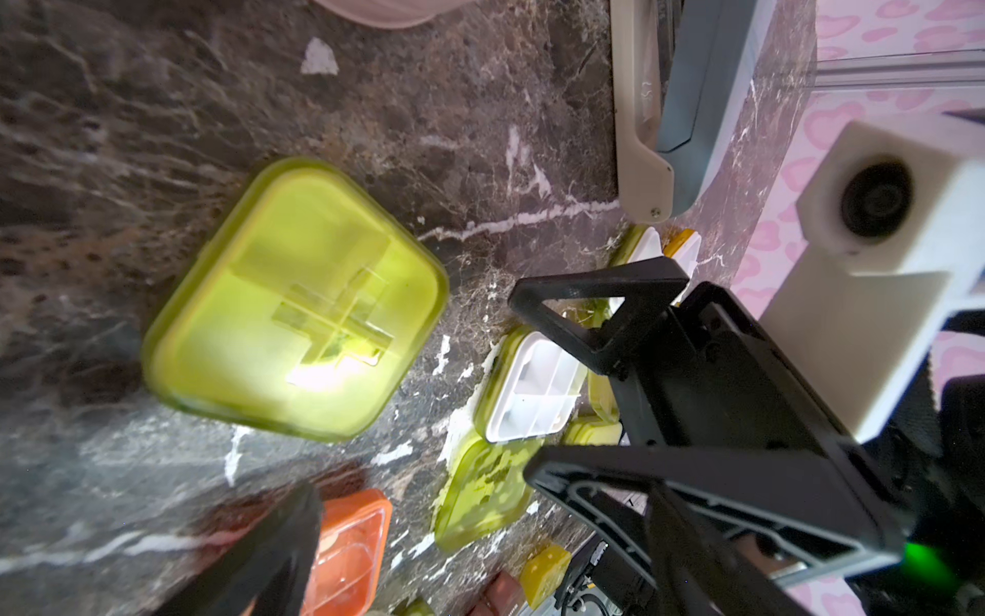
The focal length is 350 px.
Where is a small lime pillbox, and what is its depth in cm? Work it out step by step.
Location: (298, 304)
Edge pixels: (200, 252), (396, 387)
Size in pixels = √((396 − 200)² + (387 − 252)²) = 238 px
Real size ≈ 6.9 cm
Depth = focal length × real size ÷ size in pixels = 350 × 6.9 ÷ 238 = 10.1 cm
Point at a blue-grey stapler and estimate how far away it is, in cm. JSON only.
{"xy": [688, 96], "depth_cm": 17.1}
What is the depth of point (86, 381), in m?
0.085
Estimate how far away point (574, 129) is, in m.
0.182
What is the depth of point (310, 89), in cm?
9.8
